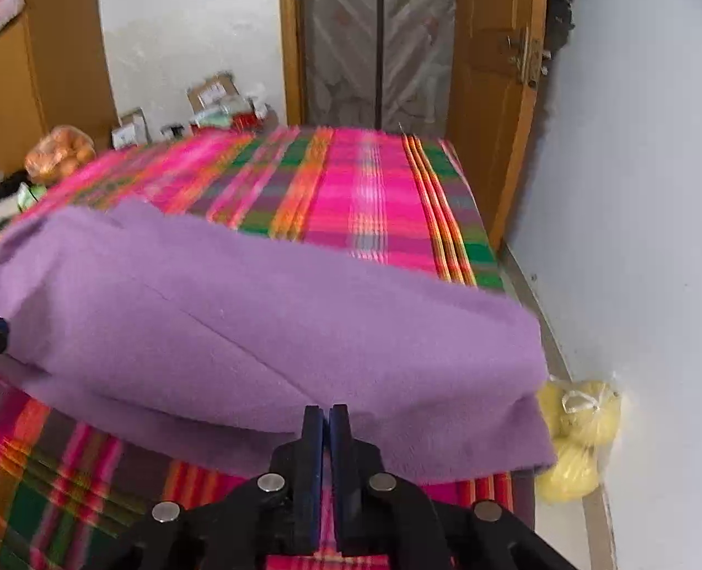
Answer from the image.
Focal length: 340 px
- Point to the plaid bedspread, then give the depth in inches. Answer 'NOT_FOUND' if you can't see it.
- (358, 198), 13.6 in
